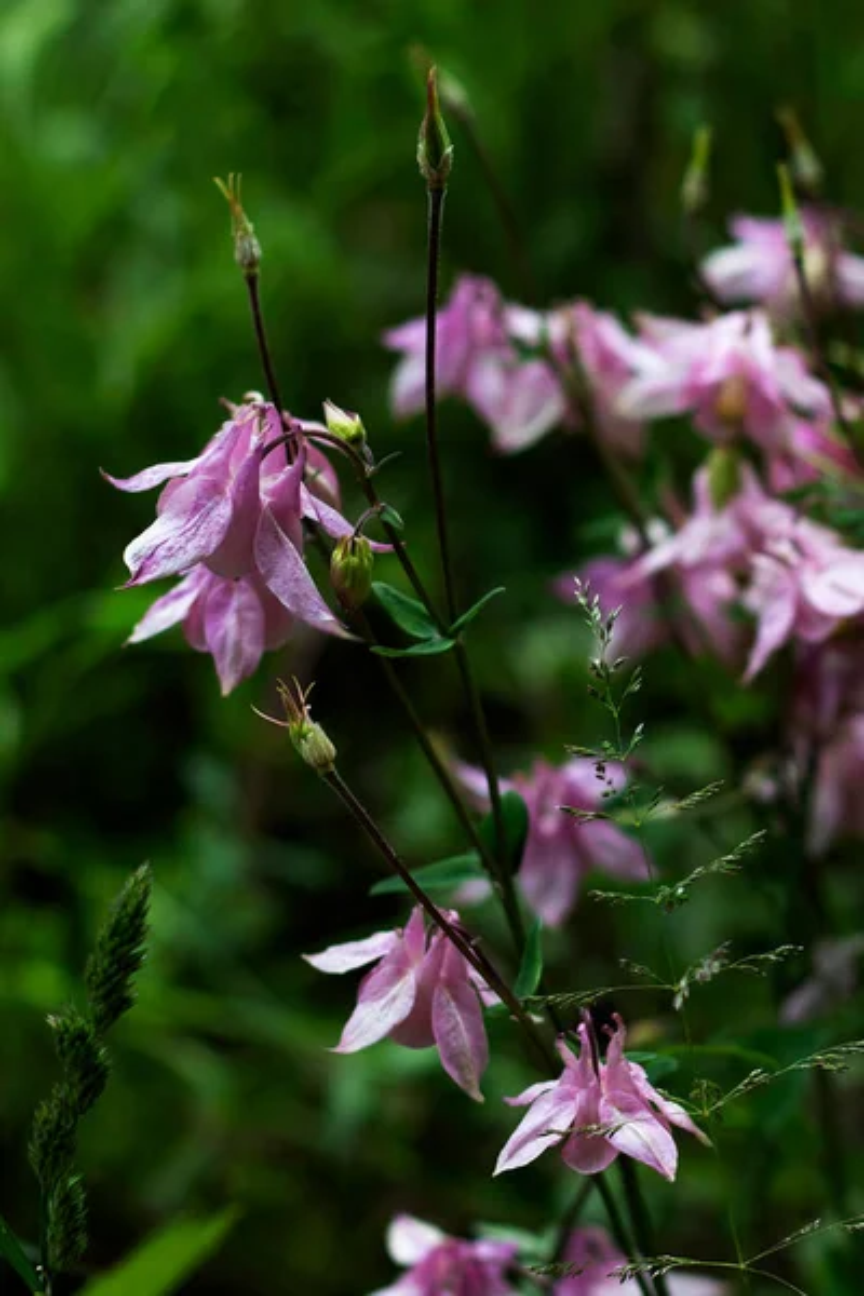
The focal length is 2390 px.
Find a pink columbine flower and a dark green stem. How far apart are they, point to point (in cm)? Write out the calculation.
Pink columbine flower: pixel (597, 1113), depth ≈ 52.9 cm
Dark green stem: pixel (439, 916), depth ≈ 55.1 cm
Offset across the image ≈ 5.4 cm
Depth offset = 55.1 - 52.9 = 2.2 cm
Distance = √(offset across the image² + depth offset²) = √(5.4² + 2.2²) = 5.8 cm
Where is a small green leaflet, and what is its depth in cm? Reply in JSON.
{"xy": [435, 875], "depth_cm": 62.8}
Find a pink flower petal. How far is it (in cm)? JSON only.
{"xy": [459, 1027], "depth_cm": 56.7}
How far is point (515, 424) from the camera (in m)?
0.82
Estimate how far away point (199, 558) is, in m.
0.55
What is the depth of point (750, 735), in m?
0.83
